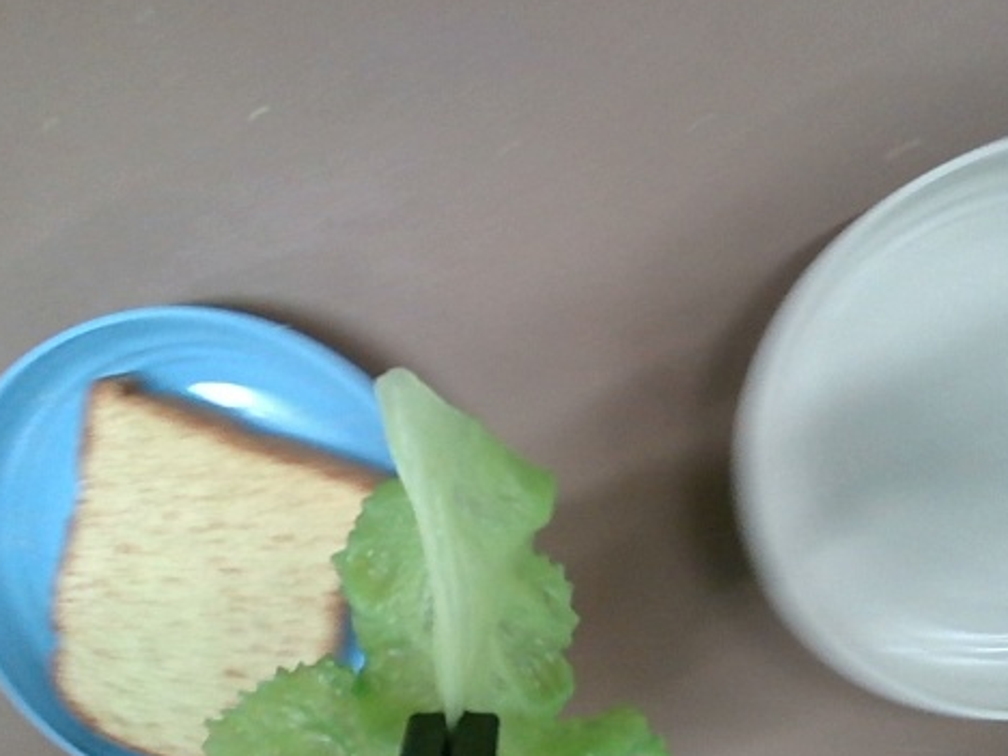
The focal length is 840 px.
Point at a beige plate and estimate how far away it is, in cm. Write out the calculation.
Position in the image: (994, 414)
Edge pixels: (963, 156), (963, 716)
Apparent span = 716 - 156 = 560 px
Actual span ~ 20.4 cm
Depth = focal length * actual span / apparent span = 840 * 20.4 / 560 = 30.6 cm
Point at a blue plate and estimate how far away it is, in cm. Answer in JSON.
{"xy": [1, 505], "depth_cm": 32.6}
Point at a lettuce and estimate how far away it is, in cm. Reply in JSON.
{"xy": [466, 589], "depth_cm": 16.4}
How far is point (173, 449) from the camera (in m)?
0.302
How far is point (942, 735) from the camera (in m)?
0.346
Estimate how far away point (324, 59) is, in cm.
29.1
